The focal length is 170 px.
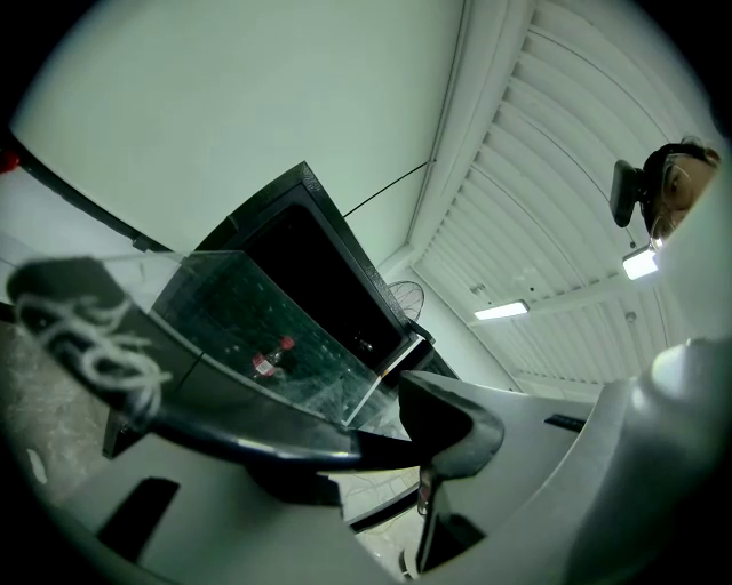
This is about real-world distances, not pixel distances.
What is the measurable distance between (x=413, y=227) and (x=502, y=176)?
1.521m

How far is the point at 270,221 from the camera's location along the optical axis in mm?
174

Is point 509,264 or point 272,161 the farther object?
point 509,264

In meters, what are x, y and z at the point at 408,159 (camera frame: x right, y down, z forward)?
(0.351, -1.128, 1.240)

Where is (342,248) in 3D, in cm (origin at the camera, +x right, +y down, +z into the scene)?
(-3.4, -5.7, 22.5)

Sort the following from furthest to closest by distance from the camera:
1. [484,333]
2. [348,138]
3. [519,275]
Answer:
[484,333] → [519,275] → [348,138]

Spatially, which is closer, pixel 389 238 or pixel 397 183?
pixel 397 183

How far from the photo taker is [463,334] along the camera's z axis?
3592mm

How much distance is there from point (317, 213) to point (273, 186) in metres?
0.059

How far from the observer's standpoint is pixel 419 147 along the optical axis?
1.184m

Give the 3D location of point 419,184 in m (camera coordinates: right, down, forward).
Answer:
(0.575, -1.196, 1.707)

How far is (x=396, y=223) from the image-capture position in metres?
2.103

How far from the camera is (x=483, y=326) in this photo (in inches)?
131.18

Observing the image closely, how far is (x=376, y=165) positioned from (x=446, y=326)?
3499 millimetres

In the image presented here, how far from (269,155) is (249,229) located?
72.1 centimetres

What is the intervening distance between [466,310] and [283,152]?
4.114m

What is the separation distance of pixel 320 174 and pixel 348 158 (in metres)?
0.200

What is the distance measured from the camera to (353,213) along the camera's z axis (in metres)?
1.358

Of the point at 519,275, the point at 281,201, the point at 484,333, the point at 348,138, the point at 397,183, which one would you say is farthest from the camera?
the point at 484,333

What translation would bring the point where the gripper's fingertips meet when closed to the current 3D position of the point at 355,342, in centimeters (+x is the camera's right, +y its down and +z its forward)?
(-3.4, 5.4, 24.0)

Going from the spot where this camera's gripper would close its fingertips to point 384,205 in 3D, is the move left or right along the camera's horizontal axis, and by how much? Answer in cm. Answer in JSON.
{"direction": "right", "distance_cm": 16.0}

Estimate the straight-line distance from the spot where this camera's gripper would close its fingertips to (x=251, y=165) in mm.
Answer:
887

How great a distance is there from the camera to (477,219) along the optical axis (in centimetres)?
189.5

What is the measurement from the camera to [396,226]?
220.3 cm

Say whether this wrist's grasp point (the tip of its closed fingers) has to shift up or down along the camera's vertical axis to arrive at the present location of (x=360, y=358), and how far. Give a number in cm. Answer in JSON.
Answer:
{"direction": "down", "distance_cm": 8.8}

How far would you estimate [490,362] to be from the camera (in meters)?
3.437

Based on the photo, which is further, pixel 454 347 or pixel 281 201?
pixel 454 347
